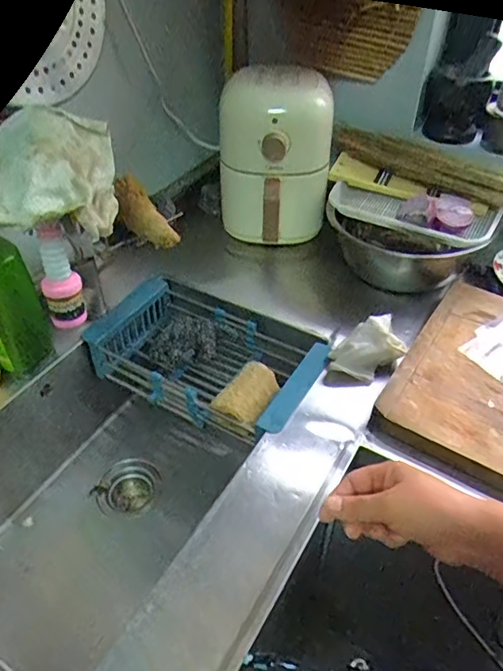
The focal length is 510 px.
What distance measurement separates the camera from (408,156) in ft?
3.210

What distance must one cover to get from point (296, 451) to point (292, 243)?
0.482 meters

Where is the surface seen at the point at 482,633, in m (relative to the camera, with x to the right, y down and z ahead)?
(0.224, 0.288, 0.499)

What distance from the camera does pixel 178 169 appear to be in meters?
1.085

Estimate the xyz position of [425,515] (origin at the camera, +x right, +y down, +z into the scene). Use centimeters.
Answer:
(13.3, 13.8, 39.3)

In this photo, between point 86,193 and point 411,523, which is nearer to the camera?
point 411,523

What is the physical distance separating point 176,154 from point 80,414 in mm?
561

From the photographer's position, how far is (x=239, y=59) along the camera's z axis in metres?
1.058

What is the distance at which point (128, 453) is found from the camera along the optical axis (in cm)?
98.6

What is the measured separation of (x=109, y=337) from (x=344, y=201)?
19.75 inches

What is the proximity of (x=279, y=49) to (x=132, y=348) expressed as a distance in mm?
655

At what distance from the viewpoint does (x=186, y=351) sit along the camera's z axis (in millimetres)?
898

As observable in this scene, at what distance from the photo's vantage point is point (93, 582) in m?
0.828

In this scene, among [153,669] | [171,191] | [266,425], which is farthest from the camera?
[171,191]

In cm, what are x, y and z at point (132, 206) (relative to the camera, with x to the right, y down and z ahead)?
(-19.2, -20.9, 83.6)

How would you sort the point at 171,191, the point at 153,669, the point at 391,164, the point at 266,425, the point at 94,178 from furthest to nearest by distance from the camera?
the point at 171,191
the point at 391,164
the point at 266,425
the point at 94,178
the point at 153,669

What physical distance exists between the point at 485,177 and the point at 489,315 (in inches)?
9.89

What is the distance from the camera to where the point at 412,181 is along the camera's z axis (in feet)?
3.235

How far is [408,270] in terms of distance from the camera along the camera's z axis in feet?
3.083

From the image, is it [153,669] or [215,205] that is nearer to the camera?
[153,669]

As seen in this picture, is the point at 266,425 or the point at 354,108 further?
the point at 354,108

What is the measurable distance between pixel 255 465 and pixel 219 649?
22.5cm

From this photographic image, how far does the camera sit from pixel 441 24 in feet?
2.999
